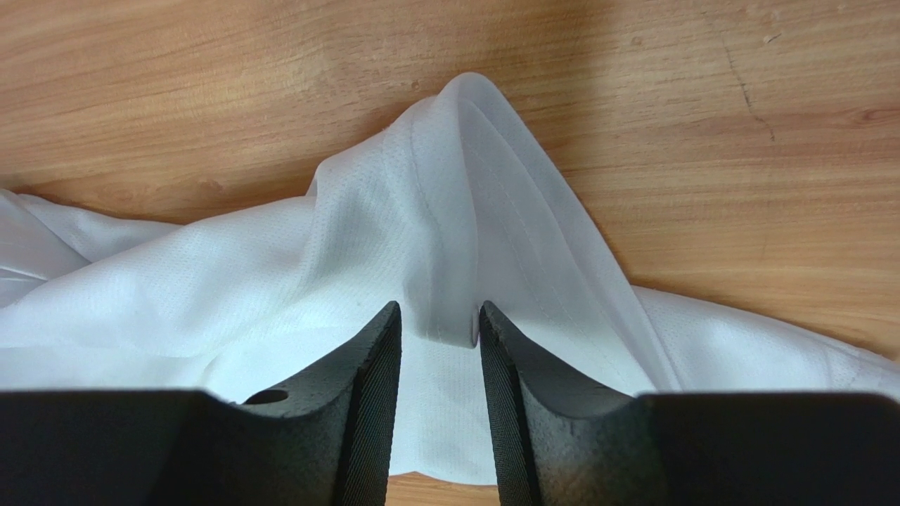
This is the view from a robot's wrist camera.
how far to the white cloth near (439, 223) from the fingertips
It's 2.6 cm.

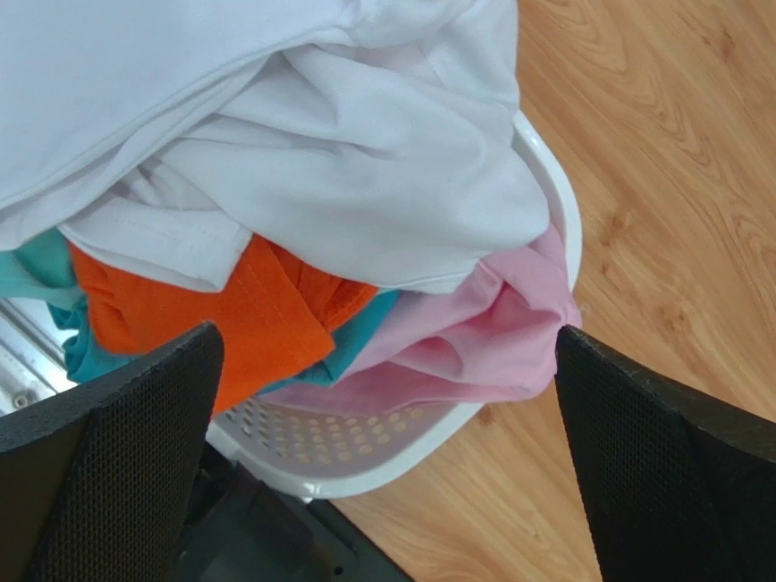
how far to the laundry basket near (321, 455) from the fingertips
It's 19.9 cm.

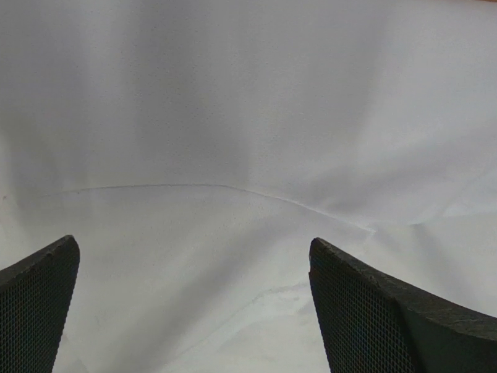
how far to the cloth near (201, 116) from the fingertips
It's 6.0 cm.

